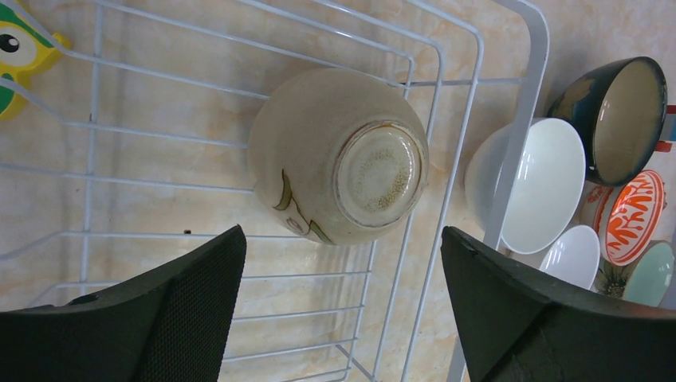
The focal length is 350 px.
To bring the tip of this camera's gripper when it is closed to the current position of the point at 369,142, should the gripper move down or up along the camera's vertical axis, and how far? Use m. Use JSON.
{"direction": "up", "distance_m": 0.045}

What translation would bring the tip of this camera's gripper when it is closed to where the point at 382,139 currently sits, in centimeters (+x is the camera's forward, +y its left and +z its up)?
(3.3, -2.0, 4.6)

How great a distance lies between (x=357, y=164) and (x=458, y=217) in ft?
0.668

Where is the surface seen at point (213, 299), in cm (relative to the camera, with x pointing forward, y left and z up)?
(11.0, 4.2, -3.5)

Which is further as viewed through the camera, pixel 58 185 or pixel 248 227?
pixel 248 227

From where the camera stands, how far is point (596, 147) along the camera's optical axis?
0.331m

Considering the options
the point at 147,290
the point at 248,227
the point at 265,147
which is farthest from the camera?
the point at 248,227

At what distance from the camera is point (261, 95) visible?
23.3cm

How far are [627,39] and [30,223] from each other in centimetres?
59.3

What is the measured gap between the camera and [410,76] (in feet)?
0.925

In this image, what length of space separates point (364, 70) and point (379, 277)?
0.182 meters

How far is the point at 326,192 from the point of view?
0.583 ft

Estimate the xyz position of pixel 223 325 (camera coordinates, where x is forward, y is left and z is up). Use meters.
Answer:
(0.120, 0.042, -0.047)

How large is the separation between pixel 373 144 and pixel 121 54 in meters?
0.154

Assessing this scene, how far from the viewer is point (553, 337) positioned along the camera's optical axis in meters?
0.070

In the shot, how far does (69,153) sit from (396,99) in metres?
0.190

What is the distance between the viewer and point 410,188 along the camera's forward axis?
19.9cm

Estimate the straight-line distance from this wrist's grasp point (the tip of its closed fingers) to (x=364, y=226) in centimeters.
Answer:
4.3

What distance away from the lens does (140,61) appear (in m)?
0.201

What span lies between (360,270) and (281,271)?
0.073m

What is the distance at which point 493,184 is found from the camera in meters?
0.269

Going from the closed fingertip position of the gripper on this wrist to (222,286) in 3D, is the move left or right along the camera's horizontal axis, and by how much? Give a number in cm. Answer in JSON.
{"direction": "left", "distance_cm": 4.2}

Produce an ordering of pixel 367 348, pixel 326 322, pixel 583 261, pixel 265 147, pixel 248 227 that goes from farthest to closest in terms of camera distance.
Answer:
pixel 583 261
pixel 367 348
pixel 326 322
pixel 248 227
pixel 265 147

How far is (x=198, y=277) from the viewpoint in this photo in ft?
0.325

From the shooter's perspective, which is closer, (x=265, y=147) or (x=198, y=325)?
(x=198, y=325)

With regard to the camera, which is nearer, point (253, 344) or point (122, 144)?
point (122, 144)

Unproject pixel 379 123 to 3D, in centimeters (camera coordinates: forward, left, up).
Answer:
(17.8, -1.9, 3.5)
